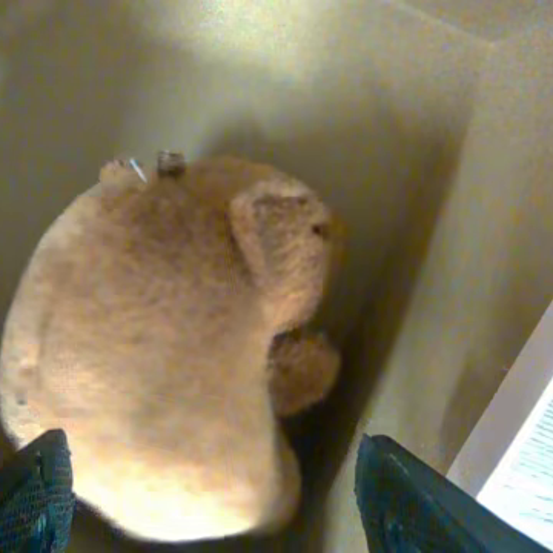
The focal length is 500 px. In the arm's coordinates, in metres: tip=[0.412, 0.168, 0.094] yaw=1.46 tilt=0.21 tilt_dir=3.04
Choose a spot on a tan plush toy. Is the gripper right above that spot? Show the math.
Tan plush toy: pixel (160, 355)
Going straight down, the gripper lands at: (220, 375)
Offset right in the picture ≈ -0.016 m
Offset up in the picture ≈ 0.006 m
Picture right, in the arm's axes = (cos(yaw), sin(yaw)) = (cos(1.46), sin(1.46)) = (0.111, 0.994)
Picture up, in the arm's axes = (-sin(yaw), cos(yaw)) = (-0.994, 0.111)
Move = offset right * picture right + offset up * picture up = -0.016 * (0.111, 0.994) + 0.006 * (-0.994, 0.111) = (-0.008, -0.015) m
New position = tip + move = (0.412, 0.168) + (-0.008, -0.015) = (0.404, 0.153) m
Length of the move = sqrt((-0.008)^2 + (-0.015)^2) = 0.017 m
Lined up (within 0.02 m)? 0.017 < 0.02, so yes
